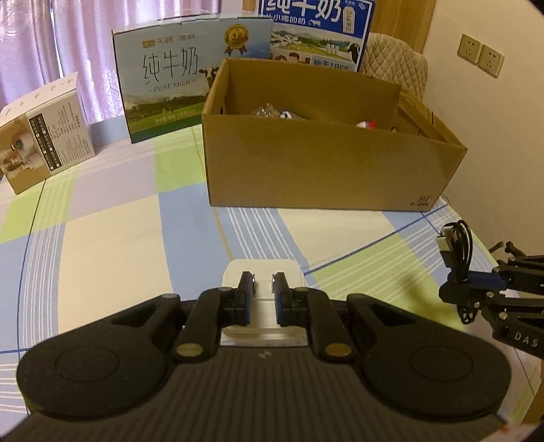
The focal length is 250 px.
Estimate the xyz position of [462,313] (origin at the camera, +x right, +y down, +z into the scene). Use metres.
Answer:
(0.169, 0.083, 0.155)

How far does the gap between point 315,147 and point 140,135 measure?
1.005ft

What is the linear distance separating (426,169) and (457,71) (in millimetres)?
671

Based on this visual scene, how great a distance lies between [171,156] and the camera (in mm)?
371

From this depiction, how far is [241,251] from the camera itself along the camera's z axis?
27.6 cm

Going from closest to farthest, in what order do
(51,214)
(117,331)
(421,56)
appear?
(117,331) → (51,214) → (421,56)

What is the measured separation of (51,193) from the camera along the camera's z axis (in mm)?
296

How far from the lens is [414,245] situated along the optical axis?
301 mm

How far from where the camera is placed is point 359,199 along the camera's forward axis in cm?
31.3

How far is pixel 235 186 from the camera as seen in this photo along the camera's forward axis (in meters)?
0.286

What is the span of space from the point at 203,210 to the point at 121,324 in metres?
0.243

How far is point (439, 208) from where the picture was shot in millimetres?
357

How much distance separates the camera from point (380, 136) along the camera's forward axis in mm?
235

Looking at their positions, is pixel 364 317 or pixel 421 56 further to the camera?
pixel 421 56

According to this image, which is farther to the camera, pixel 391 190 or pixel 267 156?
pixel 391 190

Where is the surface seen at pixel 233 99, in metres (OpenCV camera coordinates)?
(-0.054, -0.202, 0.402)

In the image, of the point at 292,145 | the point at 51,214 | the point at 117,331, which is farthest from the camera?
the point at 51,214

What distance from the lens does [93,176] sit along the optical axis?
328 millimetres

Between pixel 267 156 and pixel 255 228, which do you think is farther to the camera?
pixel 255 228

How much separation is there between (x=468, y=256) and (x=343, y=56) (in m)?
0.448

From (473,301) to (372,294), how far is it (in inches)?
4.72

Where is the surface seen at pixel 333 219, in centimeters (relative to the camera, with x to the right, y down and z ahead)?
(8.7, 0.4, 31.8)

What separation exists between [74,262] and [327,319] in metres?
0.294
